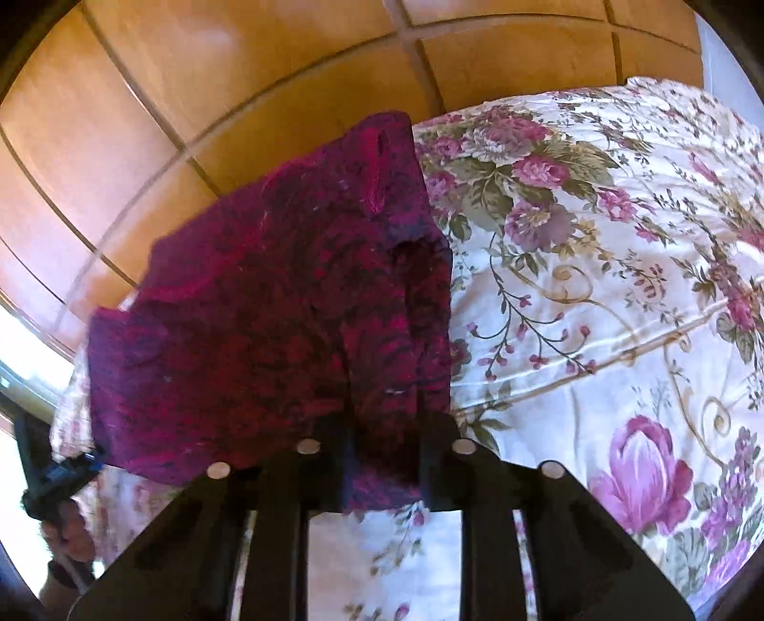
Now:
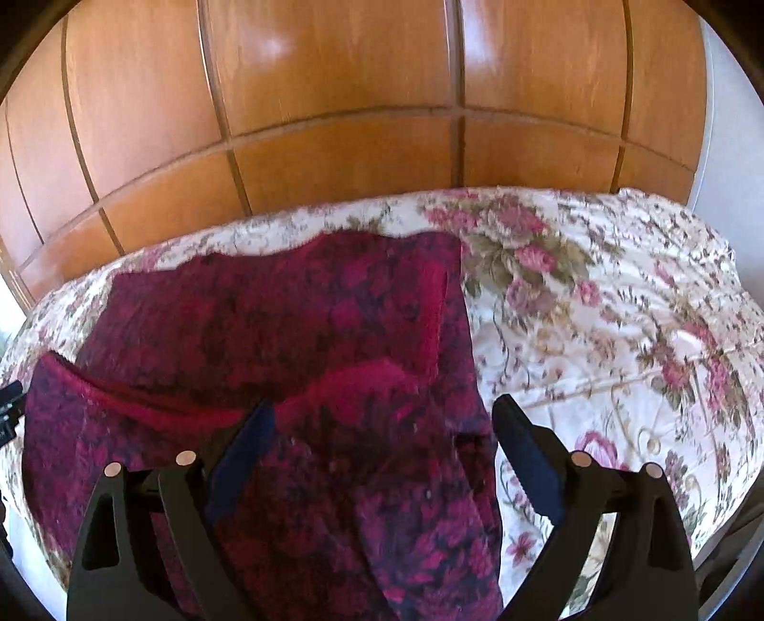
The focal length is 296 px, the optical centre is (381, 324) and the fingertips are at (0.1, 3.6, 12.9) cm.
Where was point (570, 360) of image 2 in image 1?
[602, 307]
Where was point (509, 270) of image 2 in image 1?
[507, 194]
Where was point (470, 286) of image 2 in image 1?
[456, 226]
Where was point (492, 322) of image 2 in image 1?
[489, 269]
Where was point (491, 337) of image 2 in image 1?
[486, 291]
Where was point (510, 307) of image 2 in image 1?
[512, 242]
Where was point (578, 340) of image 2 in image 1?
[612, 274]
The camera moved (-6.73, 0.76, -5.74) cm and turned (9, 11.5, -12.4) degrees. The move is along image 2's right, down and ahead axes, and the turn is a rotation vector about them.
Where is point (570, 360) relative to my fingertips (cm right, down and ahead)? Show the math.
In image 1: (602, 307)
Lens distortion: large, but it mostly cancels out here
With the camera's turn undone = (602, 307) rotated by (-9, -11.5, 12.4) degrees = (517, 390)
Parallax in x = 517 − 570 = -53 px
Pixels from centre = 517 − 381 = 136 px
Depth = (focal length × move right − pixels from centre × move ahead) ÷ parallax = (296 × (-6.73) − 136 × (-5.74)) ÷ (-53) = (-1992.08 − (-780.64)) ÷ (-53) = -1211.44 ÷ (-53) = 22.9 cm
Right of the camera ≈ 17.4 cm
Down from the camera ≈ 3.3 cm
Offset = (right, down, depth) − fingertips = (17.4, 3.3, 22.9) − (0.1, 3.6, 12.9) = (17.3, -0.3, 10.0) cm
Between the fingers? no
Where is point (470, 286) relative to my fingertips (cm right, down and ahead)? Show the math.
In image 1: (456, 226)
Lens distortion: small
With the camera's turn undone = (456, 226) rotated by (-9, -11.5, 12.4) degrees = (407, 288)
Parallax in x = 407 − 470 = -63 px
Pixels from centre = 407 − 381 = 26 px
Depth = (focal length × move right − pixels from centre × move ahead) ÷ parallax = (296 × (-6.73) − 26 × (-5.74)) ÷ (-63) = (-1992.08 − (-149.24)) ÷ (-63) = -1842.84 ÷ (-63) = 29.3 cm
Right of the camera ≈ 9.1 cm
Down from the camera ≈ -3.9 cm
Offset = (right, down, depth) − fingertips = (9.1, -3.9, 29.3) − (0.1, 3.6, 12.9) = (9.0, -7.5, 16.4) cm
Between the fingers? no
